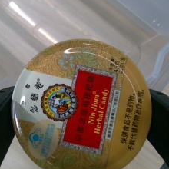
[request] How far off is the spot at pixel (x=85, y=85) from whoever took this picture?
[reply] 8.1 cm, roughly.
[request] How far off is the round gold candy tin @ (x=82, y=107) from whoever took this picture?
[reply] 8.0 cm, roughly.
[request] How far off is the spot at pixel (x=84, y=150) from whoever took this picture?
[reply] 7.9 cm, roughly.
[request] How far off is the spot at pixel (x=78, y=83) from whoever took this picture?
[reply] 8.0 cm, roughly.
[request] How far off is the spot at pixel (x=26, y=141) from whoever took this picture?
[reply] 7.6 cm, roughly.
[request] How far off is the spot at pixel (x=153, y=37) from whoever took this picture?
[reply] 26.6 cm, roughly.
